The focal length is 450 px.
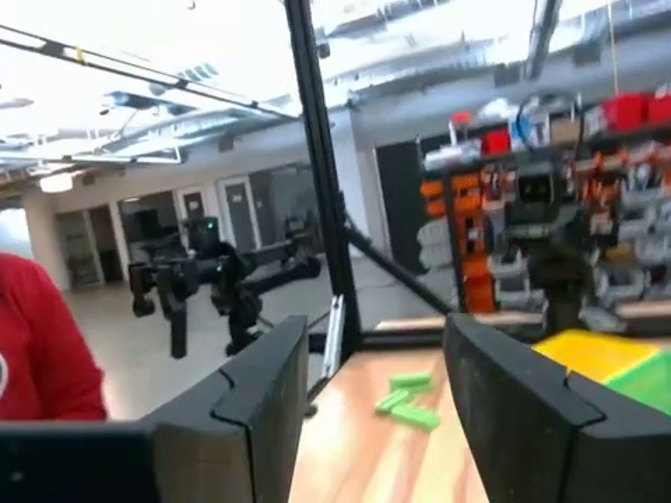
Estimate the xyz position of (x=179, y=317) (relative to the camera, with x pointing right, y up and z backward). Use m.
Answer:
(-0.290, -0.123, -0.838)

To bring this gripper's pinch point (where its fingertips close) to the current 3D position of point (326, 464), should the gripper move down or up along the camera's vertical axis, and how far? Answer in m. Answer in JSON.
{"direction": "down", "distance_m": 0.212}

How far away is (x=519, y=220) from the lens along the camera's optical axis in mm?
600

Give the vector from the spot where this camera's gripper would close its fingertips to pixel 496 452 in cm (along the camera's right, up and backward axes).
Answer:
(1.9, -1.6, 3.0)

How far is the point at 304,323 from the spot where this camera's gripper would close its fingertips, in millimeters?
20

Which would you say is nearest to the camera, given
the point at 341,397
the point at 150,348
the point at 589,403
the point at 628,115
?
the point at 589,403

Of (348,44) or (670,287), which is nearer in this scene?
(670,287)

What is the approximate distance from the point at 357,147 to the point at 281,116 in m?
0.891

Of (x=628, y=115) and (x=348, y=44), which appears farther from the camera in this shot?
(x=348, y=44)

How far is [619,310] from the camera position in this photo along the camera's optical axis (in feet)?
2.501

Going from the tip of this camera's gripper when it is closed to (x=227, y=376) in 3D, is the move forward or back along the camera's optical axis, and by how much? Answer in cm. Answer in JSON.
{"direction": "back", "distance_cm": 3.7}

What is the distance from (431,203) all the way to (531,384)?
3.035m

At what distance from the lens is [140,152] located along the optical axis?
4.713 meters

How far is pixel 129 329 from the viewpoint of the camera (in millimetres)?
4242

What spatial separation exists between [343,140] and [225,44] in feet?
4.435

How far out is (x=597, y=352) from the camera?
567 mm

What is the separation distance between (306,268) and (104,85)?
3.776 meters

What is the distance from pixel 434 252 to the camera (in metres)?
3.023

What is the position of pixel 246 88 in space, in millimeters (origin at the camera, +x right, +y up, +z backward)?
(-893, 1634, -4541)

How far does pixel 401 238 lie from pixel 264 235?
1.602 m

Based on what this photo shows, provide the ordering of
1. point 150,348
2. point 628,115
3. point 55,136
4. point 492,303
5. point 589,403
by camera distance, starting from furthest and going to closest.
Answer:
1. point 55,136
2. point 150,348
3. point 492,303
4. point 628,115
5. point 589,403

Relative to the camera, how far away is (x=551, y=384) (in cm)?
7.0

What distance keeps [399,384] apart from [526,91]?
4.091 meters

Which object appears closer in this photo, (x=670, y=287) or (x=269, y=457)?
(x=269, y=457)

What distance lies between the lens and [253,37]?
3710 mm

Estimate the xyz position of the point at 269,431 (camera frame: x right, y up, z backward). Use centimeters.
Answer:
(-1.0, -2.7, -6.9)

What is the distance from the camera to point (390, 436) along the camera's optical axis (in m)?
0.526
